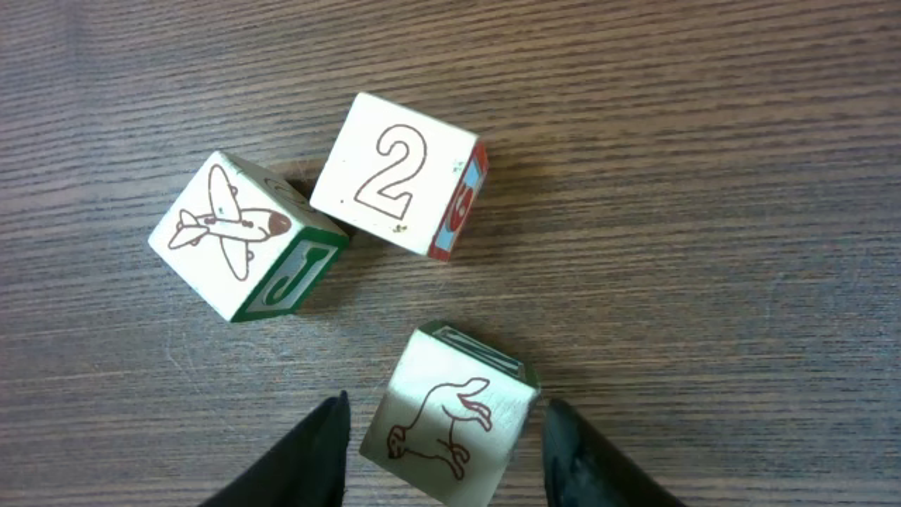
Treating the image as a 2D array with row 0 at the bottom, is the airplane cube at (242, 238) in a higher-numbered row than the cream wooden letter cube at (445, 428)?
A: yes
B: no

A

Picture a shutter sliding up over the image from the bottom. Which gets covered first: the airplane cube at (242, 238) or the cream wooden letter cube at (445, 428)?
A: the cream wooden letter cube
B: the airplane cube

A

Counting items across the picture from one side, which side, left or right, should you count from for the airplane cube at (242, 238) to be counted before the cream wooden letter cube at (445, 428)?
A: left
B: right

A

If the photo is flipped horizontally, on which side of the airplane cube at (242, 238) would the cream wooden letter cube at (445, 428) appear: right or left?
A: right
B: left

B

